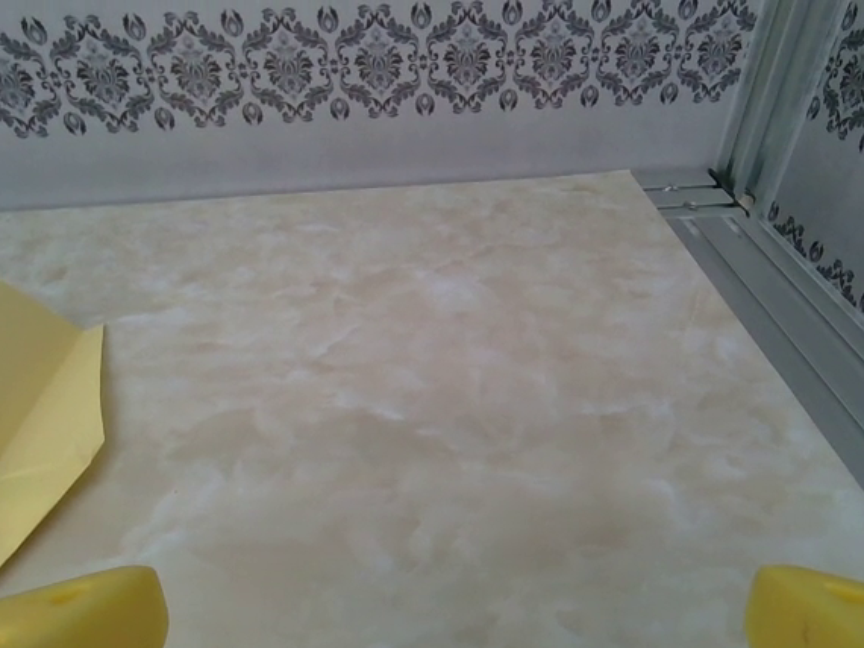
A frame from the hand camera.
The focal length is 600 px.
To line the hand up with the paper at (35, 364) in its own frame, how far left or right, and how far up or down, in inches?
left: 7.7, down: 1.7
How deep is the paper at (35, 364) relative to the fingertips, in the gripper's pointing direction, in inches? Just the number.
7.1
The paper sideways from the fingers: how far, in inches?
left: 7.7
